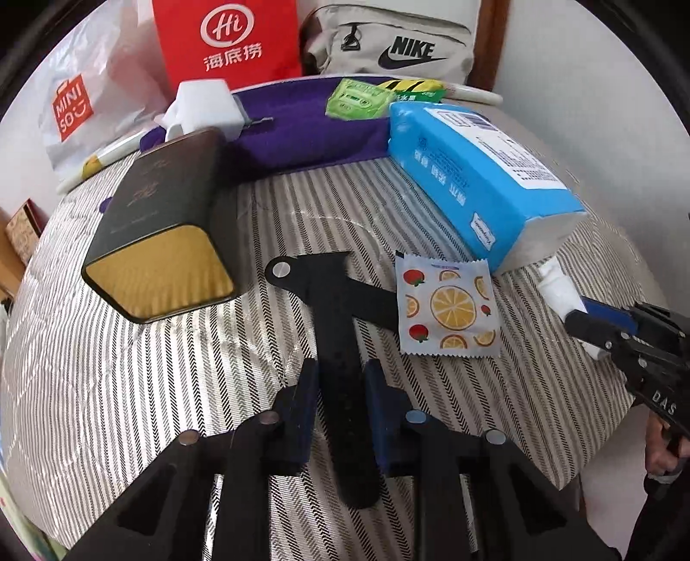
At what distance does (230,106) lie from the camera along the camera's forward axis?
0.19 m

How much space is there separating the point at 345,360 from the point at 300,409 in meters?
0.05

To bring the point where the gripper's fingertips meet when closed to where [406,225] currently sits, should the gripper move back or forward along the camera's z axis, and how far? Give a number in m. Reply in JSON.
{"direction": "forward", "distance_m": 0.046}

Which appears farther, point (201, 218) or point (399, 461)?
point (201, 218)

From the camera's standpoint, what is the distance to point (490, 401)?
11.7 cm

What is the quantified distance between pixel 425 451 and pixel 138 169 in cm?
21.4

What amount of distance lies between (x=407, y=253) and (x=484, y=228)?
2.04 inches

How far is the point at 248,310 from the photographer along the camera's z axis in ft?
0.47

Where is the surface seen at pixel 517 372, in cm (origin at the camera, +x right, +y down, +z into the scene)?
(10.3, 4.2, 12.5)

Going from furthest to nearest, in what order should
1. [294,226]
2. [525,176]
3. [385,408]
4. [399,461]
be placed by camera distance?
[294,226] → [525,176] → [385,408] → [399,461]

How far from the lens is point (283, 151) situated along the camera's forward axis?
18.9cm

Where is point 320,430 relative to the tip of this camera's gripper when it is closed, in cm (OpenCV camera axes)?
(-0.9, 2.6, -1.8)

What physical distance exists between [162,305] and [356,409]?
122 mm

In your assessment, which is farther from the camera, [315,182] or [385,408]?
[315,182]

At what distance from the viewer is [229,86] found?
0.31m

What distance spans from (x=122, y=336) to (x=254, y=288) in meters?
0.10

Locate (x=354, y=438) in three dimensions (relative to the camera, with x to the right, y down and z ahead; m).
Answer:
(0.006, 0.063, 0.108)

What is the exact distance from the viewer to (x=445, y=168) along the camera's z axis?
153 millimetres

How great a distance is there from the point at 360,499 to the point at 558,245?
0.21 meters

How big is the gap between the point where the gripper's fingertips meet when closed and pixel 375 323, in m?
0.03

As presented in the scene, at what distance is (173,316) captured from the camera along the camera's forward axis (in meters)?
0.14

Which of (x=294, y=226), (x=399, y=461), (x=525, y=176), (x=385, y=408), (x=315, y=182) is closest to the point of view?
(x=399, y=461)

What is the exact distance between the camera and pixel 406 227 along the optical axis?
0.17 metres

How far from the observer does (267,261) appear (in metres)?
0.16

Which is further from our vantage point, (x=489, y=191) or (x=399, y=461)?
(x=489, y=191)

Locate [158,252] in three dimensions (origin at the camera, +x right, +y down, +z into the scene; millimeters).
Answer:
(-83, -21, 98)

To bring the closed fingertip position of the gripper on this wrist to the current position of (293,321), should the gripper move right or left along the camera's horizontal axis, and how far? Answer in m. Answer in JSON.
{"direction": "left", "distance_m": 0.025}
